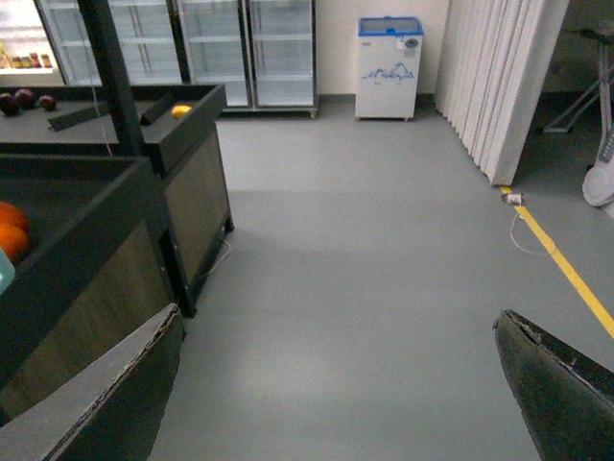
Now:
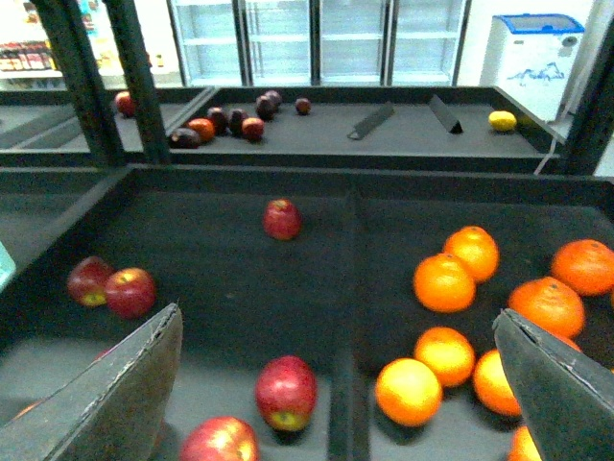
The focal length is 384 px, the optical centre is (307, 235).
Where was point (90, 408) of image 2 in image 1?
on the gripper
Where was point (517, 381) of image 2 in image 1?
on the gripper
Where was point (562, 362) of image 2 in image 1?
on the gripper
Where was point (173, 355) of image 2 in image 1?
on the gripper
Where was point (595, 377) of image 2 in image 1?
on the gripper
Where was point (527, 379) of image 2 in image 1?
on the gripper
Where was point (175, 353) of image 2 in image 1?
on the gripper
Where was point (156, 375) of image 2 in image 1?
on the gripper
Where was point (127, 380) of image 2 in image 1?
on the gripper
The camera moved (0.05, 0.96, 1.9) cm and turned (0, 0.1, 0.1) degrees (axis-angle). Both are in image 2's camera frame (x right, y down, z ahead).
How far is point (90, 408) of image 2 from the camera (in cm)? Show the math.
Same point in image 1: it moves with the camera, so can't triangulate
Depth ≈ 6.4 cm
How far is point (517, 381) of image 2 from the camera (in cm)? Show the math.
Same point in image 1: it moves with the camera, so can't triangulate
Depth ≈ 9.1 cm
